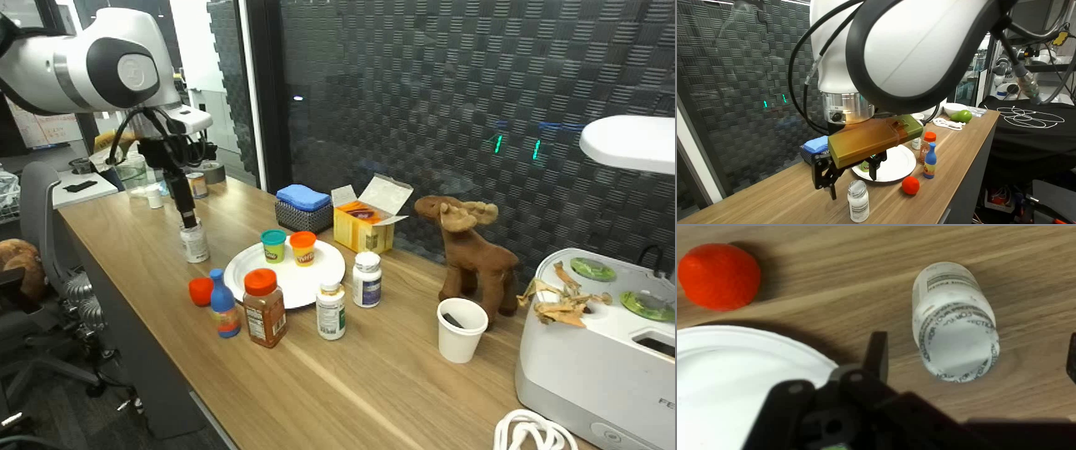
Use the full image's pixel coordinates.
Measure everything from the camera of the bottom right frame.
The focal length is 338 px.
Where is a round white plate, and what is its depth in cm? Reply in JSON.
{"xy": [734, 359], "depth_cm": 25.6}
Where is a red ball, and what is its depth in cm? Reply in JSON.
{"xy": [718, 277], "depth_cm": 19.6}
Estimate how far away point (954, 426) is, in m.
0.086
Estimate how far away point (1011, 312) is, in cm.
25.1
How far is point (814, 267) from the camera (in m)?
0.237
